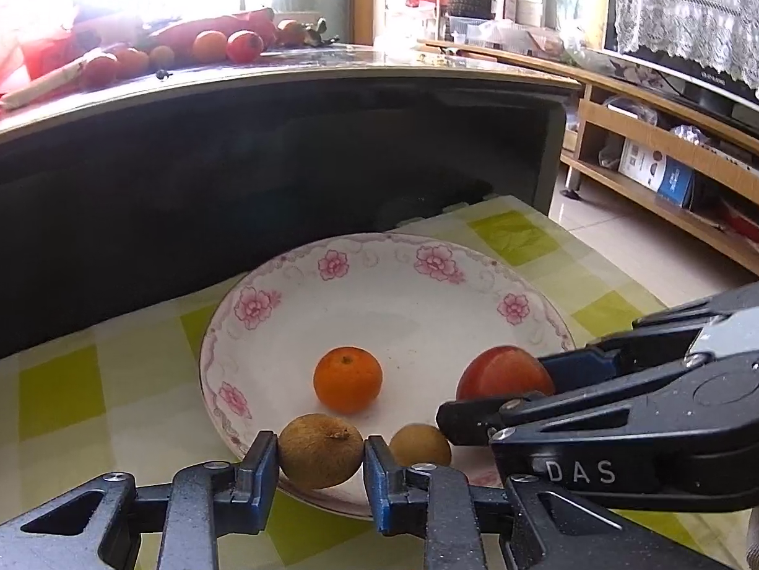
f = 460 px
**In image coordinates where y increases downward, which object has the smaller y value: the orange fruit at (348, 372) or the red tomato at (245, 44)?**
the red tomato

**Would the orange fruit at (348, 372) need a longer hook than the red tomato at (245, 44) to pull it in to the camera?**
no

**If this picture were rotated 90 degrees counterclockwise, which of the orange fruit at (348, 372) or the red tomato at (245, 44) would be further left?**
the red tomato

